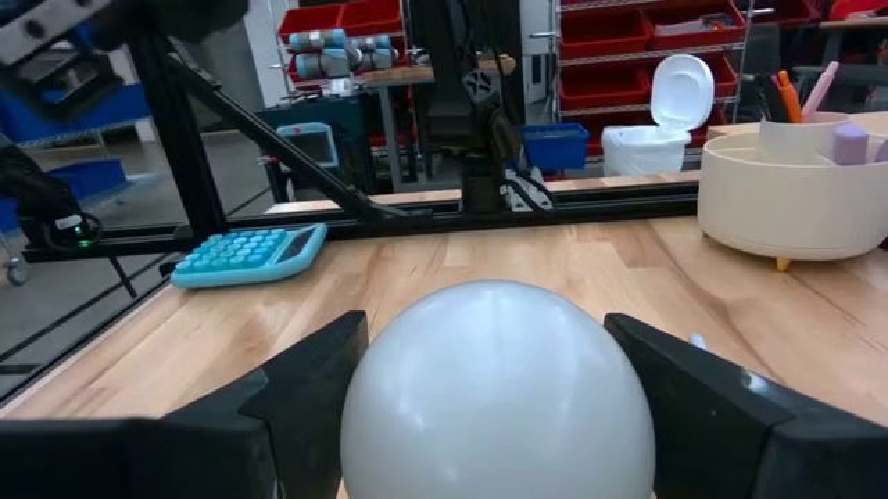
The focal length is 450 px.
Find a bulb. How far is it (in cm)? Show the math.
Location: (497, 413)
Edge pixels: (348, 390), (641, 390)
Apparent span = 641 - 348 = 293 px
True span ~ 5.3 cm
Distance from the camera = focal length * true span / apparent span = 450 * 5.3 / 293 = 8.1 cm
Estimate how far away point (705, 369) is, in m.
0.074
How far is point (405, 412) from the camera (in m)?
0.078
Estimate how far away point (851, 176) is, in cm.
30.4
